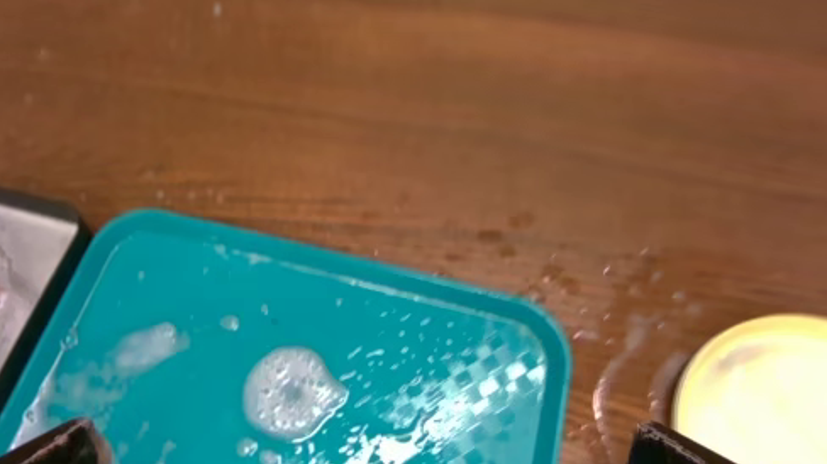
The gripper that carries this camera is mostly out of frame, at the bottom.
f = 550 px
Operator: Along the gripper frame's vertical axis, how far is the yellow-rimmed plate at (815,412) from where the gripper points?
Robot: 19.0 cm down
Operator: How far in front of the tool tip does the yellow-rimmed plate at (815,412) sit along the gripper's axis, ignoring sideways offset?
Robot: 22.8 cm
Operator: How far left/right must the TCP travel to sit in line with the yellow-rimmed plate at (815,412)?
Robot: 31.6 cm to the right
